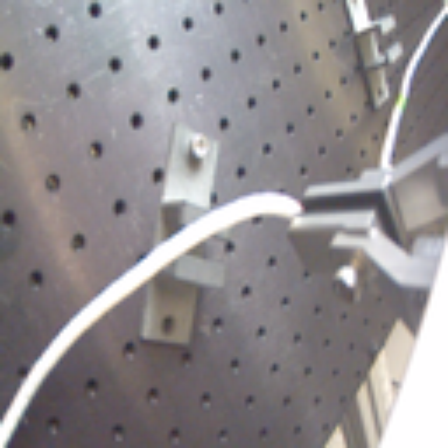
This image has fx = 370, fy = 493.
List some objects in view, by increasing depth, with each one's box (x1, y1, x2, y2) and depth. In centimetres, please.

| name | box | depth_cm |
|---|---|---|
| gray metal bracket | [140, 126, 224, 346] | 19.5 |
| gray metal bracket | [346, 0, 402, 108] | 29.4 |

